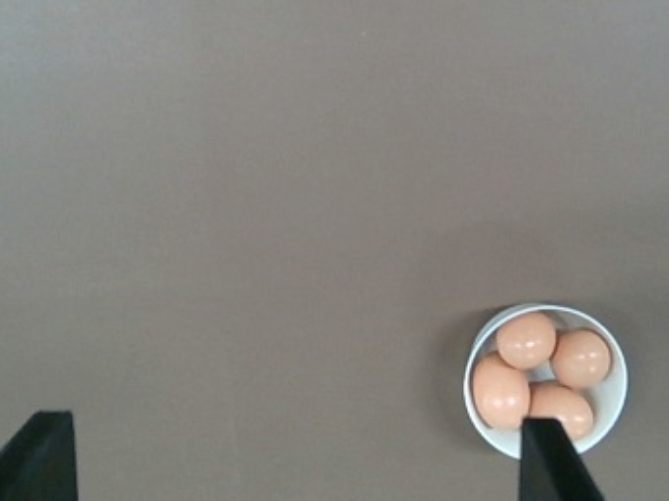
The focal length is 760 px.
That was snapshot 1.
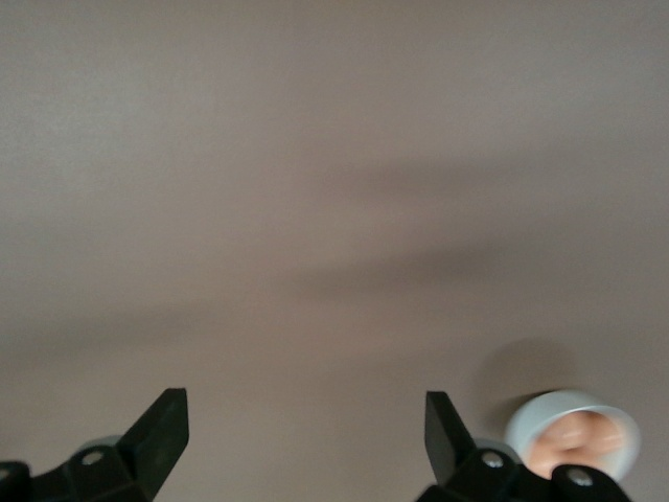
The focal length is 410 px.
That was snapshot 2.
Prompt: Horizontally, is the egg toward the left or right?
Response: right

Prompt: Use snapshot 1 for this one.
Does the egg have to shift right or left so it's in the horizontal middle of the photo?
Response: left

